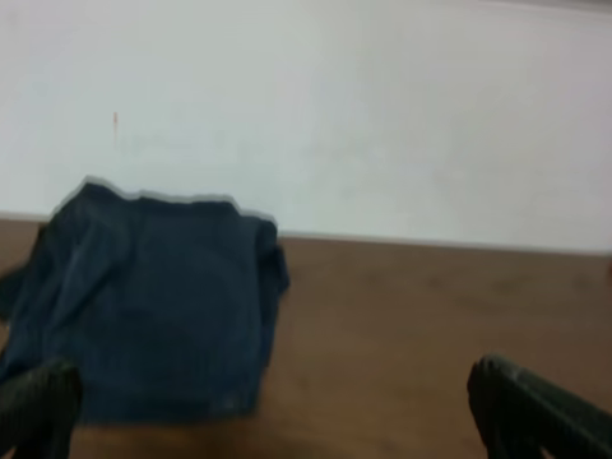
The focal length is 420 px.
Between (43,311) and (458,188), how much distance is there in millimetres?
574

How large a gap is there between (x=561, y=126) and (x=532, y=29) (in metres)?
0.152

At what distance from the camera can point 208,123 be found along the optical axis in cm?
56.2

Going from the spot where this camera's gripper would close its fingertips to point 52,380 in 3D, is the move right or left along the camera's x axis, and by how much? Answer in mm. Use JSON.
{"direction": "left", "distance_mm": 44}

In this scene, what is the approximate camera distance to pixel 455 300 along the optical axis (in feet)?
1.931

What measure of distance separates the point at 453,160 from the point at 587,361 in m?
0.310

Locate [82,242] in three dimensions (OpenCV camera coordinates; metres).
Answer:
(-0.221, 0.013, 0.393)

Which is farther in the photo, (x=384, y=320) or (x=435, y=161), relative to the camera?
(x=435, y=161)

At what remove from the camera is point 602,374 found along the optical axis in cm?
50.7

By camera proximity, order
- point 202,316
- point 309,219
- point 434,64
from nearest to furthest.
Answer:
point 202,316 < point 434,64 < point 309,219

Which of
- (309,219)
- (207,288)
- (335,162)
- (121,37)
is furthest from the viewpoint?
(309,219)

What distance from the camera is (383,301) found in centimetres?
56.3

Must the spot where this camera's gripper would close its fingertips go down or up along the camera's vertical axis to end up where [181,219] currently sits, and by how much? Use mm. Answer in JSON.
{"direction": "up", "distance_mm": 46}

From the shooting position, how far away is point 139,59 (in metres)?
0.511

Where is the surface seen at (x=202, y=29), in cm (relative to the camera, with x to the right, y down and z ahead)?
(-12.9, -24.6, 50.2)

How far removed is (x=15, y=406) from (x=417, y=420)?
1.360 ft

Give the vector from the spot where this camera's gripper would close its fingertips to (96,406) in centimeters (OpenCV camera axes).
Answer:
(-15.8, 10.5, 21.8)

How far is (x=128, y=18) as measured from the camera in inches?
19.15

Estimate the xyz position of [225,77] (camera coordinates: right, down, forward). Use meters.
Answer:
(-0.106, -0.199, 0.534)

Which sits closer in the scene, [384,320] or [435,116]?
[384,320]

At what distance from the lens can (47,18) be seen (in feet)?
1.564

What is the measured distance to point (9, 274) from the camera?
1.455 feet

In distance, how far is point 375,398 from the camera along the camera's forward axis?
1.412 ft

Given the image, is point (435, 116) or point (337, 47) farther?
point (435, 116)

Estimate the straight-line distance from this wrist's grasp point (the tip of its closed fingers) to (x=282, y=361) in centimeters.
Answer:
37.6

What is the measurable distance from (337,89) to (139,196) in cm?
32.7

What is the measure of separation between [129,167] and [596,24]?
0.648 m
